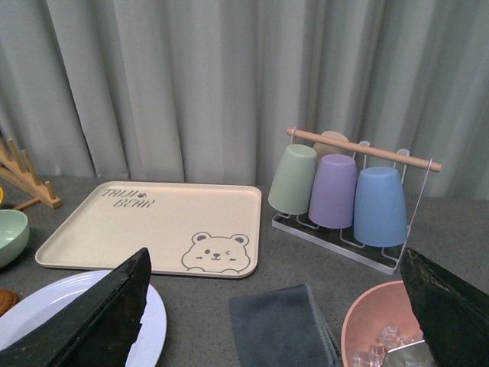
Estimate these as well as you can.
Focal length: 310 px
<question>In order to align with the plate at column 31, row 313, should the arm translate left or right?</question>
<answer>left</answer>
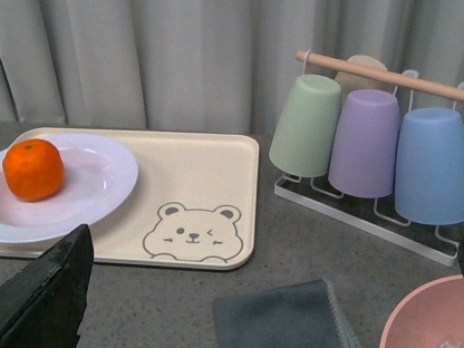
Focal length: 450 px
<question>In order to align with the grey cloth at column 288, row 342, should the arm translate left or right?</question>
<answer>right</answer>
